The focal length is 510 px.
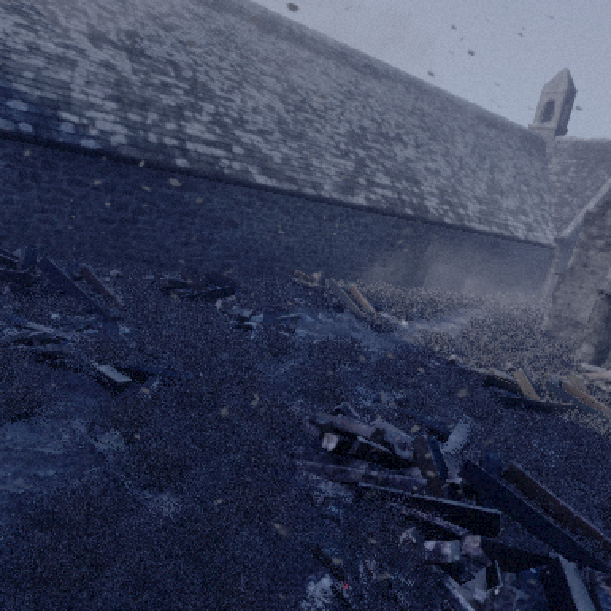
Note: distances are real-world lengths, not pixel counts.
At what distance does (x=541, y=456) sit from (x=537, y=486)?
160cm

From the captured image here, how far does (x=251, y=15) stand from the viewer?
1837 centimetres

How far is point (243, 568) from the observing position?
3846mm

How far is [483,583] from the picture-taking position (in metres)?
4.26

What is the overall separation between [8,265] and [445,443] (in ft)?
28.2

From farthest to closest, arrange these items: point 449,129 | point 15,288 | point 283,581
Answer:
point 449,129 > point 15,288 > point 283,581

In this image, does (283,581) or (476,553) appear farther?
(476,553)

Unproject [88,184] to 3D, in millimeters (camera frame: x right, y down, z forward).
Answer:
(-4725, -2660, 11497)

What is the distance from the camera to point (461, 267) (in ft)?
63.8

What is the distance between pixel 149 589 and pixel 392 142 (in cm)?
1795

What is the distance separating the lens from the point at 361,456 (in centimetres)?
536

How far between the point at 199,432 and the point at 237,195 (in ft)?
28.8

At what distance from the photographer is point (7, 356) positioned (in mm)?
6342

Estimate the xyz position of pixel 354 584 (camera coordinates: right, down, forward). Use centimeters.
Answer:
(40, 218, 399)

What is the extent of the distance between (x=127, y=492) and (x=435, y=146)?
19.5 m

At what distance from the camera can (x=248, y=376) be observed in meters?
7.31

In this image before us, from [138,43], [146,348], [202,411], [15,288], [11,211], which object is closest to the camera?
[202,411]

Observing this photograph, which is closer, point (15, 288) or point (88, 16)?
point (15, 288)

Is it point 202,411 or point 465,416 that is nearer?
point 202,411

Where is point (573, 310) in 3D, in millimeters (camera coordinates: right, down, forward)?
(8095, 136, 14711)

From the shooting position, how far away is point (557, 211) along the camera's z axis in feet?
80.1

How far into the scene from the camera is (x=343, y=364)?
893cm

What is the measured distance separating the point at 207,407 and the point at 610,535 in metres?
4.88
